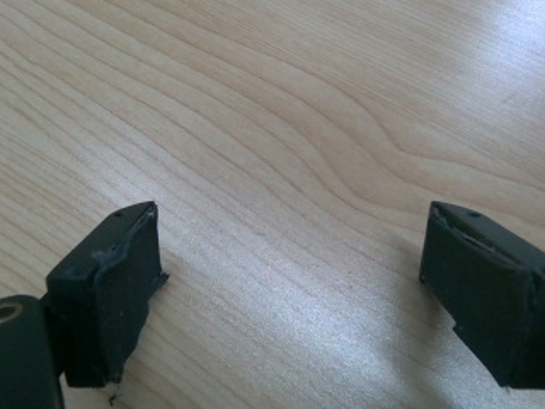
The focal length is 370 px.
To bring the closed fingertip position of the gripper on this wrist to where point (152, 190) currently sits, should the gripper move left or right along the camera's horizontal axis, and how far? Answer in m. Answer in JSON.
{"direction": "left", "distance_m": 0.044}

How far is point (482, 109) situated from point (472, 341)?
98mm

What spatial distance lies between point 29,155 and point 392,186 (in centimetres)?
12.2

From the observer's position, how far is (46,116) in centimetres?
13.0

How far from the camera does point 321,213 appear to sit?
118 millimetres

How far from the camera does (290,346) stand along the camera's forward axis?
99mm

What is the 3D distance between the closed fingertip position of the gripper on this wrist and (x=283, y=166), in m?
0.023

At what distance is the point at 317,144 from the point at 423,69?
0.192 ft

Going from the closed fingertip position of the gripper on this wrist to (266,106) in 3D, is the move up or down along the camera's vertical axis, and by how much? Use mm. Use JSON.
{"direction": "up", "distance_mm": 43}

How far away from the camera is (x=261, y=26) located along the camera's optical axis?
0.518 feet

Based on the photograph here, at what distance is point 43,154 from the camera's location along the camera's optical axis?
0.403 feet

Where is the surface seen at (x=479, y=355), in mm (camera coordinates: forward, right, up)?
(75, 41, -30)

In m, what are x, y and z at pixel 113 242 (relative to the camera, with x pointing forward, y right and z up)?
(0.070, -0.031, -0.007)

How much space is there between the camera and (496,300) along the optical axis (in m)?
0.069

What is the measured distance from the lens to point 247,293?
4.12 inches

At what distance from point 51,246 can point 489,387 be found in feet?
0.417

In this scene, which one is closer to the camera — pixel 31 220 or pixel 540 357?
pixel 540 357

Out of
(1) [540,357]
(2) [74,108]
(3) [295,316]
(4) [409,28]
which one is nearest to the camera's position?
(1) [540,357]

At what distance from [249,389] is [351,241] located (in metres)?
0.051

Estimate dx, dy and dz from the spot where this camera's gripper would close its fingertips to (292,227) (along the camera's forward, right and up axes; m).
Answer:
(0.002, 0.001, -0.001)

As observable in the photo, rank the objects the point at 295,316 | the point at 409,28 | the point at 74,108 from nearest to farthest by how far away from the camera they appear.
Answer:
the point at 295,316, the point at 74,108, the point at 409,28

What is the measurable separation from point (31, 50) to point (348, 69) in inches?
5.06

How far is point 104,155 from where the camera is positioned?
12.4 centimetres

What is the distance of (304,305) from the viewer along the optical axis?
10.4 cm

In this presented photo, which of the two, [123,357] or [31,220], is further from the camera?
[31,220]

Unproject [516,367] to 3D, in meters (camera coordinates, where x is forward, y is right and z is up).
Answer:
(0.066, 0.043, -0.028)

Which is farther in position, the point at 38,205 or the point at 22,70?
the point at 22,70
